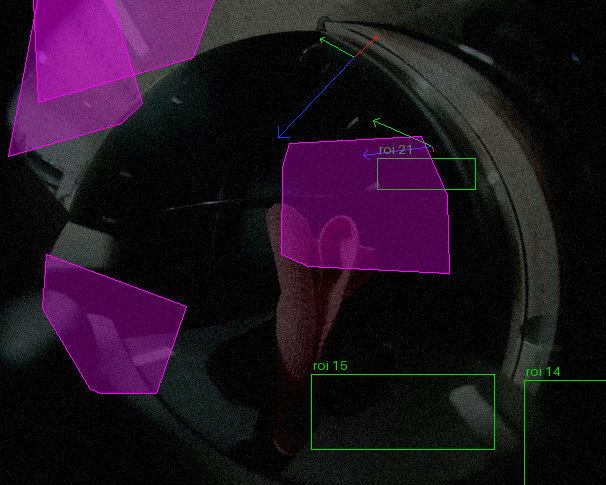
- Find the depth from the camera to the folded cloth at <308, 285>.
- 7.4 centimeters
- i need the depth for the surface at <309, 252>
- 9.0 centimeters
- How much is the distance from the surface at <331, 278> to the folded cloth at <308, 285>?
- 1.9 centimeters
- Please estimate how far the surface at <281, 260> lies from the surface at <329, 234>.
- 3.6 centimeters
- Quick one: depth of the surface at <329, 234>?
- 9.2 centimeters
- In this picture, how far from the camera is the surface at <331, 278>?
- 8.6 centimeters
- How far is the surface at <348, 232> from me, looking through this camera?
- 8.8 centimeters
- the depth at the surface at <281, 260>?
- 7.6 centimeters
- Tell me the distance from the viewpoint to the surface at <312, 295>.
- 7.4 centimeters
